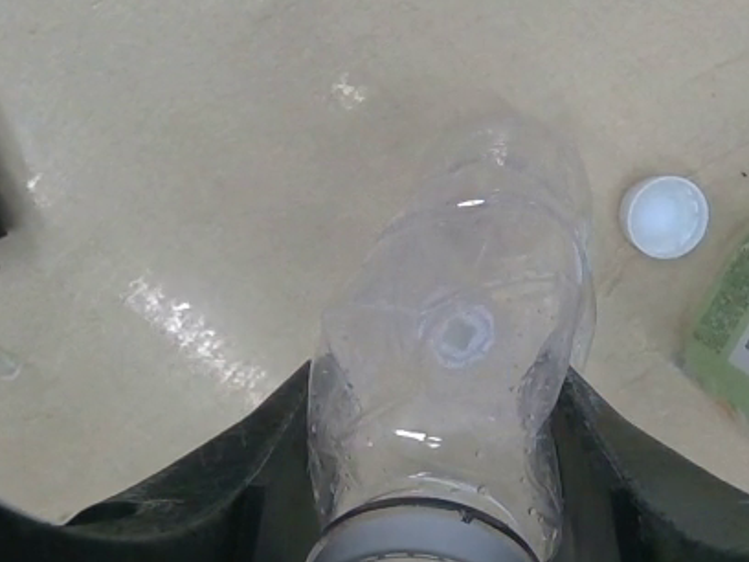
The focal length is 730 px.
Taking x to grow rightward, would the offset dx = x_object - x_centre for the round white cap @ (663, 210) be negative or positive?
positive
Which side of the bottle @ (459, 325) would I tap, right or left as seen in the image, to move it farther from the round white cap @ (663, 210)?
right
If you crop this photo from the top edge downward, is the round white cap @ (663, 210) the last of the two to be cut away, compared with the bottle @ (459, 325)?
no
If a ripple spread out evenly in all directions from the camera, which object would it pass first, the bottle @ (459, 325) or the round white cap @ (663, 210)?
the bottle
If the bottle @ (459, 325) and the round white cap @ (663, 210) swapped places, would the bottle @ (459, 325) look smaller to the camera afterward?
yes
